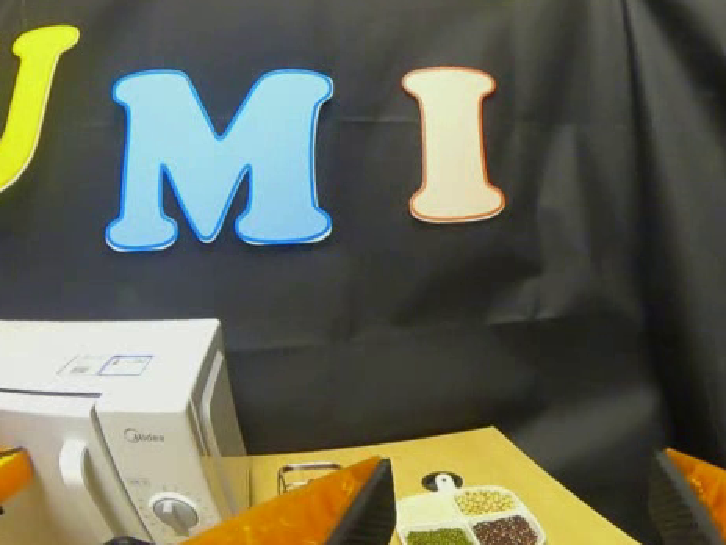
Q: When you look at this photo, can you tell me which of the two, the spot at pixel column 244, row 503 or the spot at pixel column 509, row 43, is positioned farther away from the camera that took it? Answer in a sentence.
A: The spot at pixel column 509, row 43 is more distant.
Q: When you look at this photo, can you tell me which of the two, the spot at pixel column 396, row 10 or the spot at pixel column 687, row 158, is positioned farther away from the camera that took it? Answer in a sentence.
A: The spot at pixel column 396, row 10 is more distant.
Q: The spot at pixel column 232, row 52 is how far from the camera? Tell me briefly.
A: Roughly 72.4cm from the viewpoint.
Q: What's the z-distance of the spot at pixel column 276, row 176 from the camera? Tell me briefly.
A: 75.4cm, roughly.
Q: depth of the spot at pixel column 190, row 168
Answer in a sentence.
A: That's 72.7cm.
